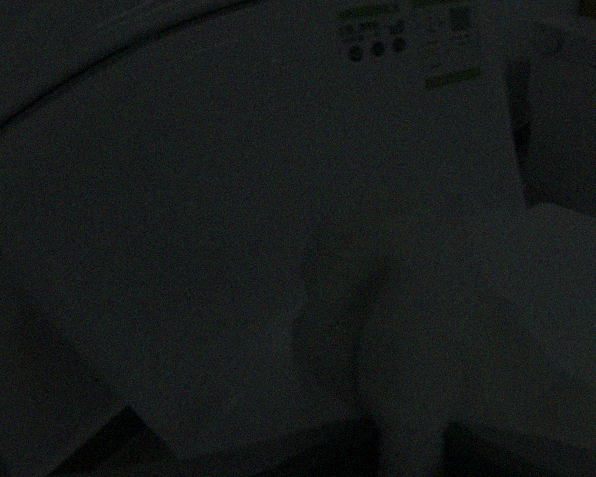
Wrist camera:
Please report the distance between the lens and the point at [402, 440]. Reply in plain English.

Roughly 8.3 centimeters from the viewpoint.

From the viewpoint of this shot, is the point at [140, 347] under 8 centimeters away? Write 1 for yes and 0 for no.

0

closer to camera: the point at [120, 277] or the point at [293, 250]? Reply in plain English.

The point at [120, 277] is closer.

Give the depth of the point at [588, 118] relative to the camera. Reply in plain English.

Maybe 52.0 centimeters.

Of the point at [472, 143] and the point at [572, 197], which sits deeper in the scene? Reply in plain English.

Probably the point at [572, 197].

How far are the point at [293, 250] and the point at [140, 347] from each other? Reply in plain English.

Just about 12.0 centimeters.

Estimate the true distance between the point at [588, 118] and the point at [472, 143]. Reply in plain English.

roughly 65.9 centimeters

